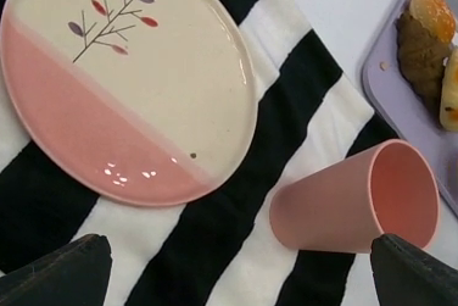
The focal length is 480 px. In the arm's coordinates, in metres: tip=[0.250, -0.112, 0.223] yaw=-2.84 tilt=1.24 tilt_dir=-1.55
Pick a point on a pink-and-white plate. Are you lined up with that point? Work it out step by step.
Pink-and-white plate: pixel (127, 68)
Going straight down, the gripper lands at: (53, 279)
Error right in the picture ~ 0.036 m
Error up in the picture ~ 0.157 m
Picture right, in the arm's axes = (cos(yaw), sin(yaw)) = (cos(-2.84), sin(-2.84)) = (-0.955, -0.297)
Picture up, in the arm's axes = (-sin(yaw), cos(yaw)) = (0.297, -0.955)
Move = error right * picture right + error up * picture up = 0.036 * (-0.955, -0.297) + 0.157 * (0.297, -0.955) = (0.012, -0.161) m
New position = tip + move = (0.250, -0.112) + (0.012, -0.161) = (0.262, -0.273) m
Distance to move = sqrt(0.012**2 + (-0.161)**2) = 0.161 m
Lined up (within 0.02 m)? 0.161 >= 0.02, so no
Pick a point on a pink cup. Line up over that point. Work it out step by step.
Pink cup: pixel (322, 200)
Going straight down, the gripper lands at: (53, 279)
Error right in the picture ~ 0.177 m
Error up in the picture ~ 0.064 m
Picture right, in the arm's axes = (cos(yaw), sin(yaw)) = (cos(-2.84), sin(-2.84)) = (-0.955, -0.297)
Picture up, in the arm's axes = (-sin(yaw), cos(yaw)) = (0.297, -0.955)
Move = error right * picture right + error up * picture up = 0.177 * (-0.955, -0.297) + 0.064 * (0.297, -0.955) = (-0.150, -0.114) m
New position = tip + move = (0.250, -0.112) + (-0.150, -0.114) = (0.100, -0.226) m
Distance to move = sqrt((-0.150)**2 + (-0.114)**2) = 0.188 m
Lined up before moving (within 0.02 m)? 0.188 >= 0.02, so no
